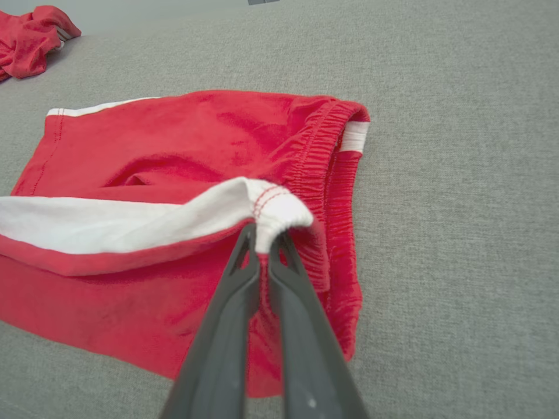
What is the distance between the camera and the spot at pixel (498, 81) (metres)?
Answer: 0.213
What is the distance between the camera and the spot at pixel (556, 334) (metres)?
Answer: 0.136
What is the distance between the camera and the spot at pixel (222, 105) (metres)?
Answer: 0.217
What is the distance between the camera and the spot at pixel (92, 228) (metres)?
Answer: 0.160
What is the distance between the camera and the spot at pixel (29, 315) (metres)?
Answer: 0.177
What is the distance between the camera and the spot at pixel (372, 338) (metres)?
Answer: 0.147
